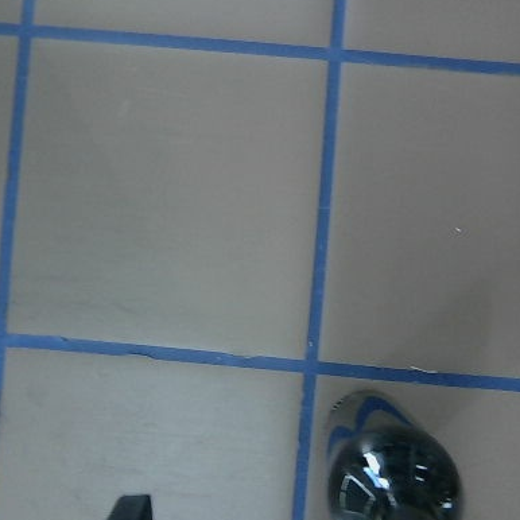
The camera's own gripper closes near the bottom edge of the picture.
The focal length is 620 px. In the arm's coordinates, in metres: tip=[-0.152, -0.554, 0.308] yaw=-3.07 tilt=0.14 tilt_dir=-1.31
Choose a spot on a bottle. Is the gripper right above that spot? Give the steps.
Bottle: at (395, 491)
Where the gripper would land: (318, 370)
Offset right in the picture ~ 0.034 m
Offset up in the picture ~ -0.041 m
Picture right, in the arm's axes = (cos(yaw), sin(yaw)) = (cos(-3.07), sin(-3.07)) = (-0.997, -0.072)
Picture up, in the arm's axes = (-sin(yaw), cos(yaw)) = (0.072, -0.997)
Move = offset right * picture right + offset up * picture up = 0.034 * (-0.997, -0.072) + (-0.041) * (0.072, -0.997) = (-0.037, 0.038) m
Goal = tip + move = (-0.152, -0.554) + (-0.037, 0.038) = (-0.189, -0.516) m
Length of the move = sqrt((-0.037)**2 + 0.038**2) = 0.053 m
Lined up (within 0.02 m)? 0.053 >= 0.02, so no
